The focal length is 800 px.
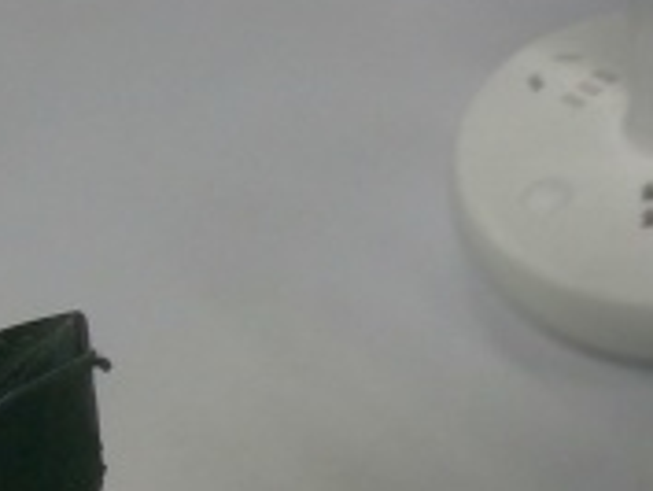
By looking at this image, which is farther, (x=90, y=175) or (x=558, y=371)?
(x=90, y=175)

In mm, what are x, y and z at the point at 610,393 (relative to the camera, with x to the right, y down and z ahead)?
(71, 37, 193)

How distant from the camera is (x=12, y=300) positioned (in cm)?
27.4

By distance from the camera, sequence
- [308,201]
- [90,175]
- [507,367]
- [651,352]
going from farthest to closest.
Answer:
[90,175]
[308,201]
[507,367]
[651,352]

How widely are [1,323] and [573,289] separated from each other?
184mm

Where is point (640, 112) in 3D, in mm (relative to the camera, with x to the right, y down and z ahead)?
(79, -33, 196)

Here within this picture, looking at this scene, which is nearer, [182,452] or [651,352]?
[651,352]

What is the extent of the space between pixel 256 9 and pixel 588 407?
23.4 centimetres

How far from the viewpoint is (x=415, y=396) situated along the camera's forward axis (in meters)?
0.208

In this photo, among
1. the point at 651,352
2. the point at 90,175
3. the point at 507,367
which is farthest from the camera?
the point at 90,175

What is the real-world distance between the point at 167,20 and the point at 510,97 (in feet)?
0.626

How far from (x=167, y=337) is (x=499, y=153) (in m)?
0.112

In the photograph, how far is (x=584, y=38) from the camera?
0.238 m

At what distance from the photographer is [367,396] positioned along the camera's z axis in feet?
0.696

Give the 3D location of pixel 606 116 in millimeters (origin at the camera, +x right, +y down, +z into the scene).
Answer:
(76, -35, 214)

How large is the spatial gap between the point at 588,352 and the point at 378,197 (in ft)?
0.290

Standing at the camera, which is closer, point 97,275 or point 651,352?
point 651,352

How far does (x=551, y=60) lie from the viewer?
0.236m

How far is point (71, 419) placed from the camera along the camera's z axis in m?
0.082

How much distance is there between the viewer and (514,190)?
0.679 ft

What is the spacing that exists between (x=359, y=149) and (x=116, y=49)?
0.141 m

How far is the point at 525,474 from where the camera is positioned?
18.5 cm

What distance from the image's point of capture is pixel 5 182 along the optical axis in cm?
31.8
